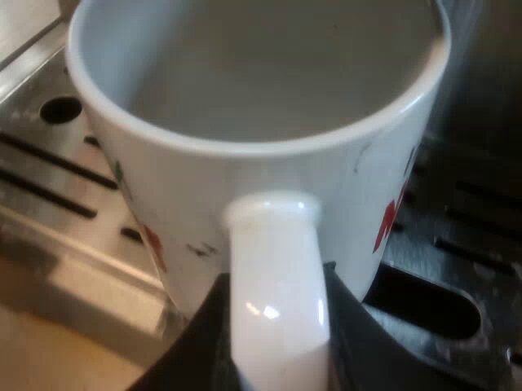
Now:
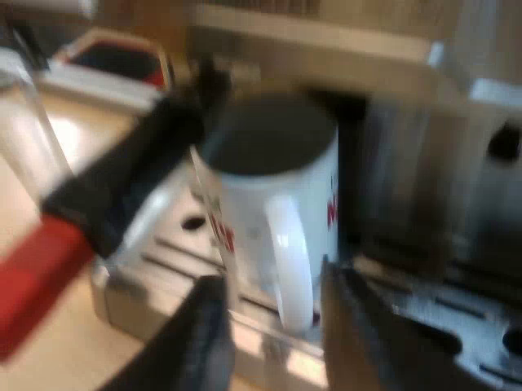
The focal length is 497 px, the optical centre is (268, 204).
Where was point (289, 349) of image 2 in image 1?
hidden
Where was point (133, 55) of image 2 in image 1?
out of view
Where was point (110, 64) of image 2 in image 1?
out of view
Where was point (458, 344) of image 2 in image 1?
[470, 321]
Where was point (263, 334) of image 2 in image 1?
[162, 297]
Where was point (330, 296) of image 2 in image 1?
on the gripper
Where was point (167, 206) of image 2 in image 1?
[26, 90]
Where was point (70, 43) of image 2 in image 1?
out of view
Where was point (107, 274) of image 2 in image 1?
out of view
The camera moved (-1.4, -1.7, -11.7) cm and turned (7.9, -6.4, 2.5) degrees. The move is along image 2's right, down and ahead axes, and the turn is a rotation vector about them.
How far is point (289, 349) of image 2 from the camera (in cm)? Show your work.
Same point in image 1: hidden, so can't triangulate
Depth ≈ 28.3 cm
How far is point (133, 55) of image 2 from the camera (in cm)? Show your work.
Same point in image 1: out of view, so can't triangulate
Depth ≈ 61.7 cm
